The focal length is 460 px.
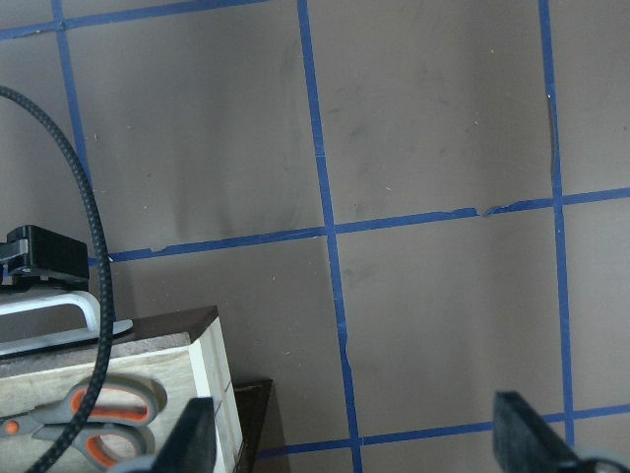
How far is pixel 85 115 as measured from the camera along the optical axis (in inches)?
18.25

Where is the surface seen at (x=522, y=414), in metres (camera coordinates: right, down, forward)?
(0.058, 0.049, 0.128)

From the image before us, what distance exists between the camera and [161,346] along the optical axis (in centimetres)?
33.8

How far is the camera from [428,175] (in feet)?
1.545

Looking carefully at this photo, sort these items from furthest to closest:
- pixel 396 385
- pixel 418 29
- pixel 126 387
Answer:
pixel 396 385 → pixel 418 29 → pixel 126 387

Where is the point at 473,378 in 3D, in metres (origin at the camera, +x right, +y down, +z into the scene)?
(0.172, 0.154, 0.500)

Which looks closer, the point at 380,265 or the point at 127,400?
the point at 127,400

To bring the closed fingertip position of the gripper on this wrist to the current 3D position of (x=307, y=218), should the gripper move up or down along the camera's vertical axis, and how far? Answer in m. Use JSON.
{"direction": "up", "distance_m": 0.079}

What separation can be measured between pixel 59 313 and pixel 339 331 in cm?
30.1

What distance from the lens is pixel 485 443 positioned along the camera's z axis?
50.9 centimetres

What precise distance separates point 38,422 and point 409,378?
35.2cm

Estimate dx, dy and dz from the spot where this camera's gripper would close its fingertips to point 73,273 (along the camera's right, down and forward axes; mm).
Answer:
(-186, -33, 167)

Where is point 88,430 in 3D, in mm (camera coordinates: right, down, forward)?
(-183, 154, 365)

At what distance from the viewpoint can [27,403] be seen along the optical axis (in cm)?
36.9

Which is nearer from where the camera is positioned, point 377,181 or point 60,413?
point 60,413

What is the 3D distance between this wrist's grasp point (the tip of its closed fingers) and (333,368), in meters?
0.348

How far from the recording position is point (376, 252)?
18.96 inches

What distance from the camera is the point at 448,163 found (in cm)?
46.9

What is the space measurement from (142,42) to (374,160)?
0.853ft

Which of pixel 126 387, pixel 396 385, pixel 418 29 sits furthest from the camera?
pixel 396 385

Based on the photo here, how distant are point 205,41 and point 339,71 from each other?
0.447 feet

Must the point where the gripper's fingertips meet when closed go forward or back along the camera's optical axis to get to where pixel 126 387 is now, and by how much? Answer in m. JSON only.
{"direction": "forward", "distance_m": 0.199}

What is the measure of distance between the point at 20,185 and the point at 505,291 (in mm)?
521

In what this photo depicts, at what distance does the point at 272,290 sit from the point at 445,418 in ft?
0.784

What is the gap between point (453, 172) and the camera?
47.0 centimetres

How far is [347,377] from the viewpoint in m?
0.500
